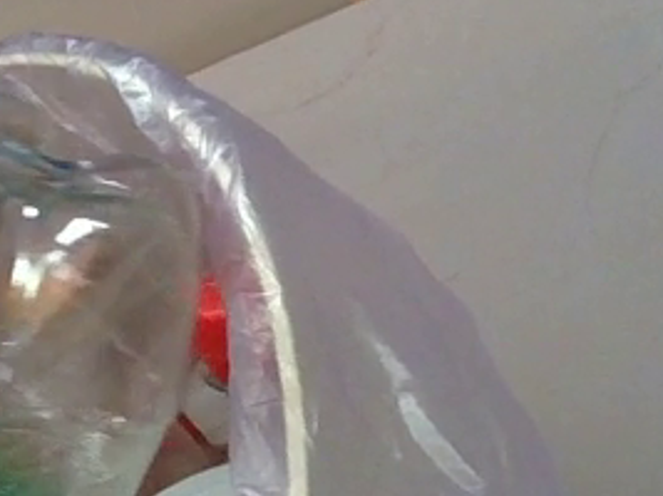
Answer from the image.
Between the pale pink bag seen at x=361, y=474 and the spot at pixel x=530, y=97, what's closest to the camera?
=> The pale pink bag seen at x=361, y=474
